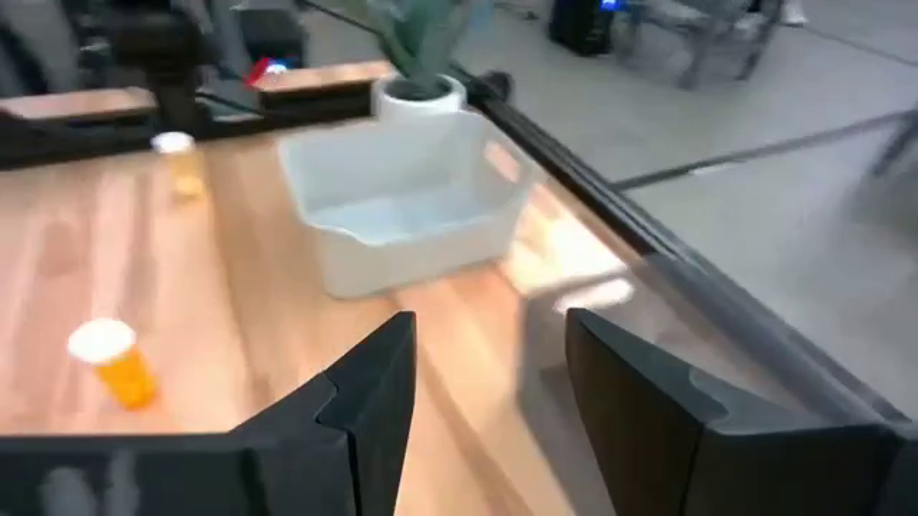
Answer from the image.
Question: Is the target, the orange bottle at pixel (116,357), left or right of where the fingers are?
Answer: From what I can see, left.

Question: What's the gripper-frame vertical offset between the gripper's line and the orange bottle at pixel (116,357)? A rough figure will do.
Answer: Just 9 cm down.

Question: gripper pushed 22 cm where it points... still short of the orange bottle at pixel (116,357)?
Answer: No.

